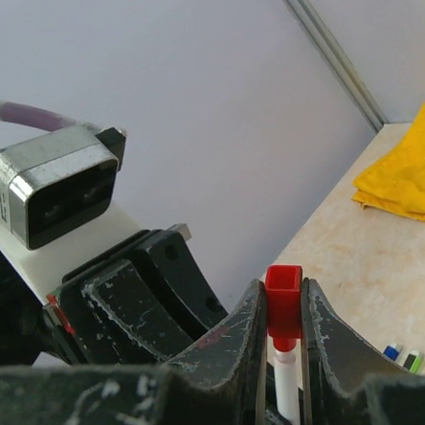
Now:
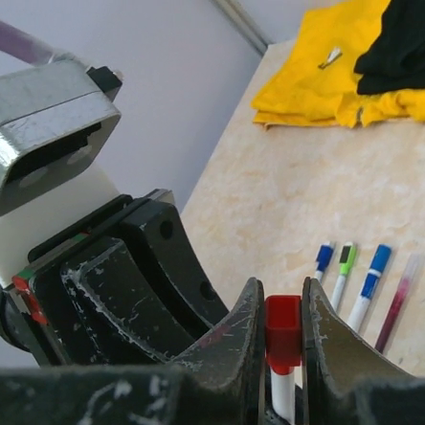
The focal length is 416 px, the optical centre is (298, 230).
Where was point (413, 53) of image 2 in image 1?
out of view
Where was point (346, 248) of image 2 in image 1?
[411, 356]
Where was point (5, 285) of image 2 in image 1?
moved
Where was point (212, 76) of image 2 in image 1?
[325, 145]
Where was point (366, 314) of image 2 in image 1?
out of view
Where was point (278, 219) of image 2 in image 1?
[353, 303]
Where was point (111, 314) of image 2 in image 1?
moved
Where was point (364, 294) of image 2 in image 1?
hidden
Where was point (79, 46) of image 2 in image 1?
[215, 109]
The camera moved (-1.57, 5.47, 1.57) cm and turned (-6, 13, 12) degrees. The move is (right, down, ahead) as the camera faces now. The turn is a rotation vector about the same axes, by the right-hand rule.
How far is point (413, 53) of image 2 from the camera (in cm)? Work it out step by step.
In image 1: out of view, so can't triangulate
Estimated depth ≈ 52.8 cm
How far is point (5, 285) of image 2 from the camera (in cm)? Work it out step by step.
In image 1: it moved, so can't triangulate
Estimated depth ≈ 14.3 cm
